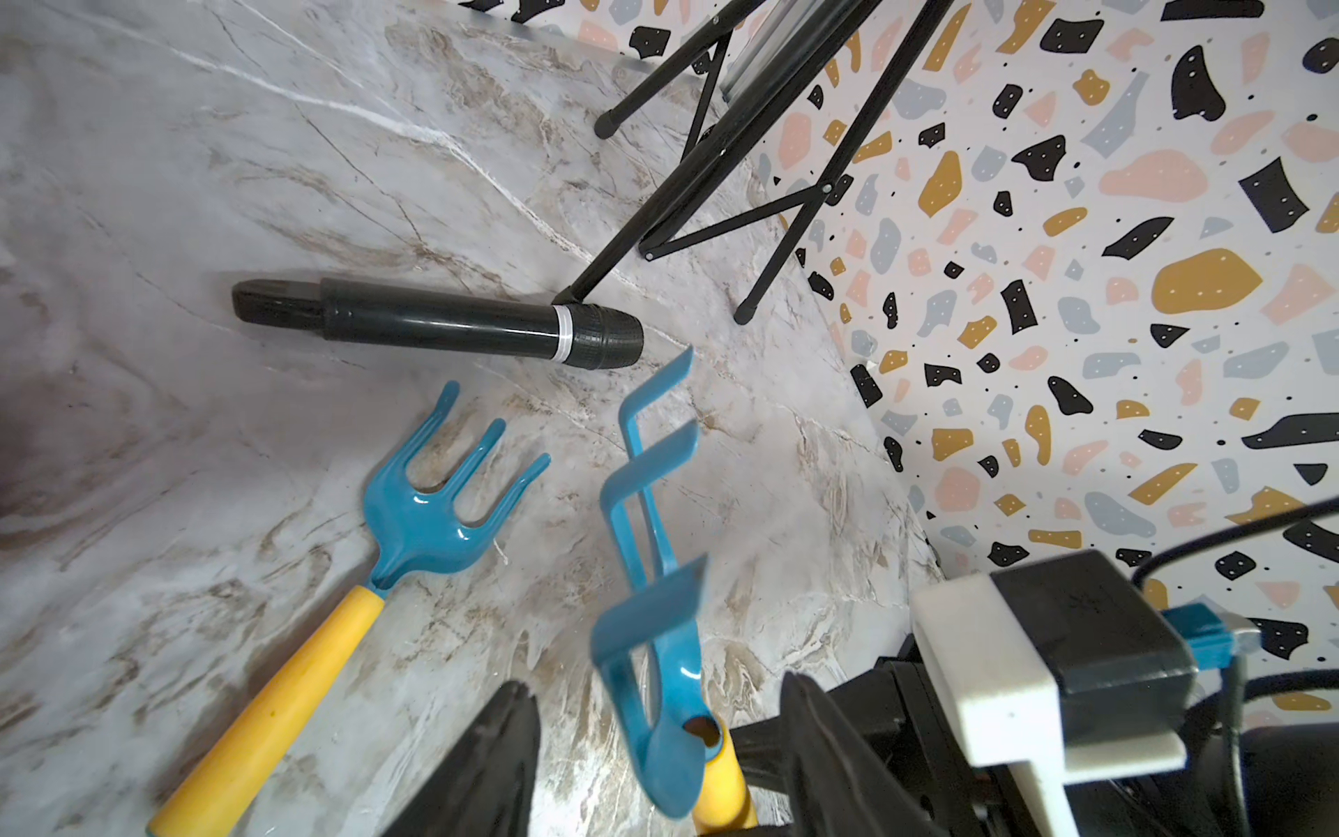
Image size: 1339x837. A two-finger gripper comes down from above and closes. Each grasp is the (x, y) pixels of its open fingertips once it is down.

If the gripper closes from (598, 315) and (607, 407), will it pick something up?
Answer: No

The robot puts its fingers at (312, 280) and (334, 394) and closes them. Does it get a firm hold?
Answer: No

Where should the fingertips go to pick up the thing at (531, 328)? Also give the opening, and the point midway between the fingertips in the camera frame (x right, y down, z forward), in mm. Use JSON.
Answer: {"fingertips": [[486, 294], [494, 382]], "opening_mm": 61, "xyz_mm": [-115, -62, 315]}

